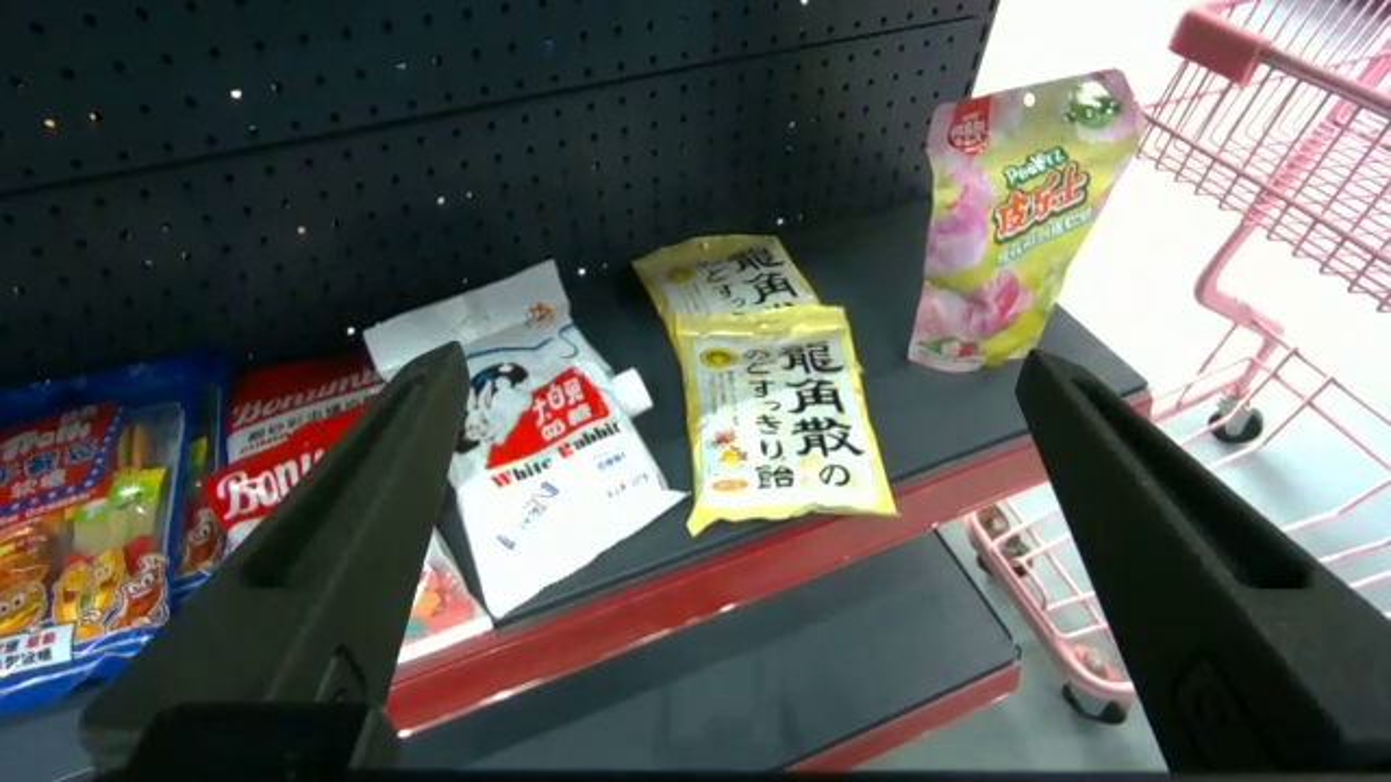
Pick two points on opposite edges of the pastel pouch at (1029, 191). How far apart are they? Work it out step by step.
Real size ≈ 19.1 cm
Endpoints: (1015, 357), (1039, 86)
Size in pixels = √((1039 − 1015)² + (357 − 86)²) = 272 px
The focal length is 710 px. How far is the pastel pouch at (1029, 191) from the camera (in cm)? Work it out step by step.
Distance = focal length × real size ÷ size in pixels = 710 × 19.1 ÷ 272 = 49.9 cm
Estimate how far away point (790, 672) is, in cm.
78.2
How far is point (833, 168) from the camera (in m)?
0.64
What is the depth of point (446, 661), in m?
0.40
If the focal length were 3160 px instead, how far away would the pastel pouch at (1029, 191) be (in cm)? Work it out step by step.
Distance = focal length × real size ÷ size in pixels = 3160 × 19.1 ÷ 272 = 221.9 cm
